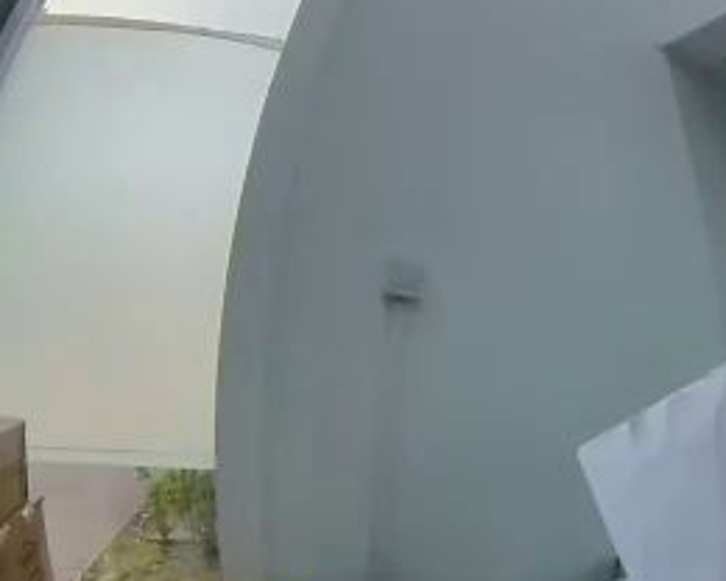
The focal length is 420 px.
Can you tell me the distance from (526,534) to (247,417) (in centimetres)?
78.3

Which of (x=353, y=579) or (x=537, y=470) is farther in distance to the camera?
(x=537, y=470)

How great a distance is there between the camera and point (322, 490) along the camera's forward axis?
35.39 inches

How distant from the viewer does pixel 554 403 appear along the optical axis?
1.036 metres

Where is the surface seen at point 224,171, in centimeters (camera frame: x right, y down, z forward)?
(-39.7, -33.9, 131.4)

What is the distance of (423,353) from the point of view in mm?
991

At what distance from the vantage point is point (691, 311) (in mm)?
1198

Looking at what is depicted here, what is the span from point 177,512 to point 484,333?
1.051 meters

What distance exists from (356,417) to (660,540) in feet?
2.670

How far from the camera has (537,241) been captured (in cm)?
109.6

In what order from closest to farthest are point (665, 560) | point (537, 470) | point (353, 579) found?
point (665, 560), point (353, 579), point (537, 470)

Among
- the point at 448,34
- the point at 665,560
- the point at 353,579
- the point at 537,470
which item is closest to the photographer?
the point at 665,560

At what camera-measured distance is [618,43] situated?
127.1 cm

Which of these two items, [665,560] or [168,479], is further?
[168,479]

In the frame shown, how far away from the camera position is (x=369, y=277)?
0.997 meters

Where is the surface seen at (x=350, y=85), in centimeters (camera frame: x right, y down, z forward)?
(-5.0, -48.0, 105.0)

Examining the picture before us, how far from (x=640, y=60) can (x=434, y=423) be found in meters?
1.444

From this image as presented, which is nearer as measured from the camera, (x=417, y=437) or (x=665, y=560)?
(x=665, y=560)

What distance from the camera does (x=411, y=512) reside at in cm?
92.2

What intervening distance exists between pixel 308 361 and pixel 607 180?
100.3 centimetres

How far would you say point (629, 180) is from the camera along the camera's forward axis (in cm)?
120.0

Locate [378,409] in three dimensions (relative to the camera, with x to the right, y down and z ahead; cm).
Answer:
(2.6, 26.2, 95.2)

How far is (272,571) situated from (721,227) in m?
1.884
